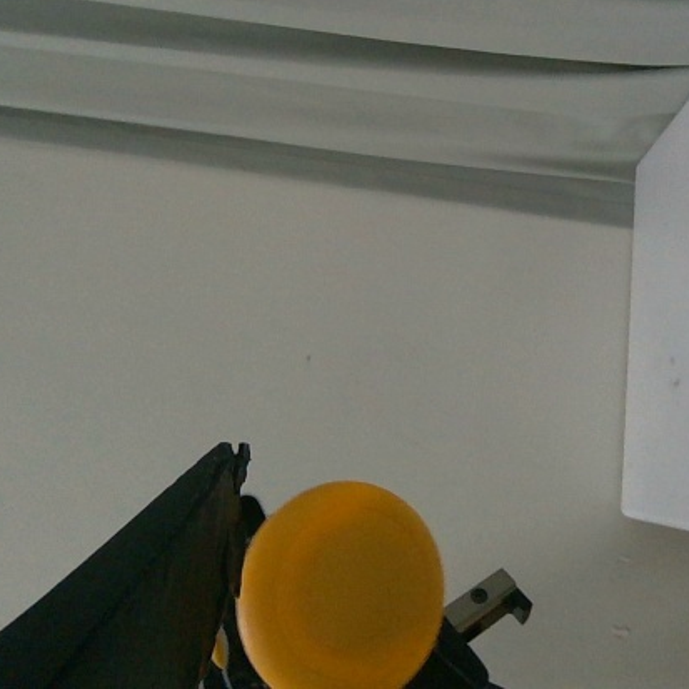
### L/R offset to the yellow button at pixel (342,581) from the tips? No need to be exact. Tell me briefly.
For the yellow button at pixel (342,581): 2 cm to the left.

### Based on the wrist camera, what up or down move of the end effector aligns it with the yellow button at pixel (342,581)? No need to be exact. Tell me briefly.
Moving 3 cm down aligns it.

